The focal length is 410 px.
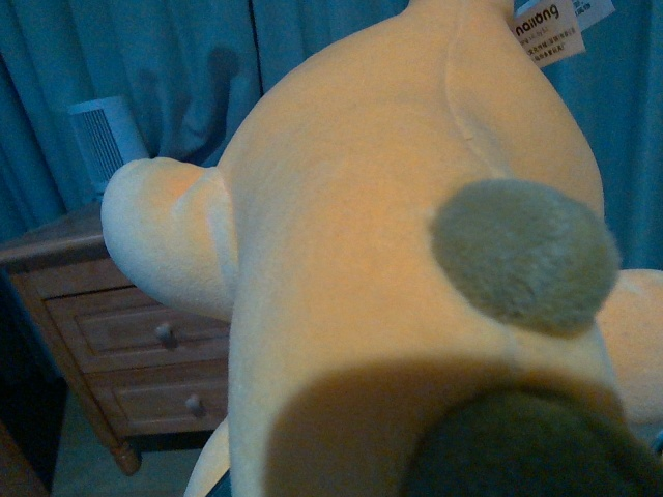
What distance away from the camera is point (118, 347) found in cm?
72.3

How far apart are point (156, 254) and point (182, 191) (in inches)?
0.75

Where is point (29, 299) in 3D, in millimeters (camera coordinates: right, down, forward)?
(-518, 80, 699)

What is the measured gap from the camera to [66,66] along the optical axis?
0.812m

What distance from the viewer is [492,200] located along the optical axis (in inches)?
2.39

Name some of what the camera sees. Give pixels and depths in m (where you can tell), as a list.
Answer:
- nightstand (104, 299): 0.683 m
- plush toy (394, 207)

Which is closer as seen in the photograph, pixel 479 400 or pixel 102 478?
pixel 479 400

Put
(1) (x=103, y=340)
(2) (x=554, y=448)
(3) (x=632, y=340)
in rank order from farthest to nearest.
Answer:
(1) (x=103, y=340) → (3) (x=632, y=340) → (2) (x=554, y=448)

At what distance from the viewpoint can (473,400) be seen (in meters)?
0.051

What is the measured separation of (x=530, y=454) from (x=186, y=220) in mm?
96

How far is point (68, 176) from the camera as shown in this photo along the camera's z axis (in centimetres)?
85.6

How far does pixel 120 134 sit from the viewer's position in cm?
78.2

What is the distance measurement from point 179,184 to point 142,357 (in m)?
0.709

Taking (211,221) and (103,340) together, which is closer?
(211,221)

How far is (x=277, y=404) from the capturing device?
6.1 centimetres

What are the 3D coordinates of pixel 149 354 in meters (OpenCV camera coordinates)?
(-0.321, 0.179, 0.723)

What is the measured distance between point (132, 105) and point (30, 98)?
22.5cm

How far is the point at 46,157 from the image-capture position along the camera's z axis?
0.863 meters
